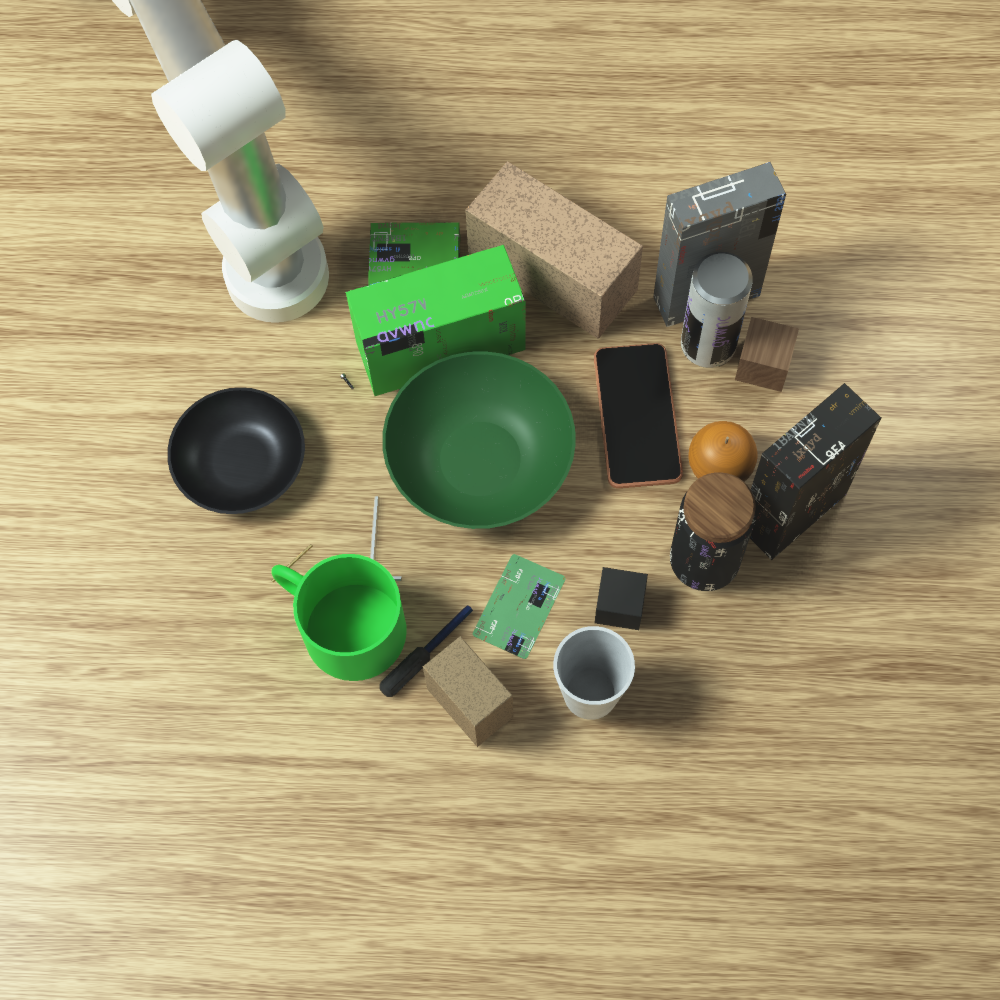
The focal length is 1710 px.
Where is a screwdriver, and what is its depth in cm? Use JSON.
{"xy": [418, 658], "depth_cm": 150.5}
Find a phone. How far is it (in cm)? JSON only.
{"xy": [637, 416], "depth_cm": 159.7}
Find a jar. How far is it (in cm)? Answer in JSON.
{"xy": [712, 531], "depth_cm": 141.5}
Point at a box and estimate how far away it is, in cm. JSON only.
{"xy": [717, 227], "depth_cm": 149.0}
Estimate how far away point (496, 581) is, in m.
1.548
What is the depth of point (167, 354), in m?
1.638
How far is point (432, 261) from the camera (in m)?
1.639
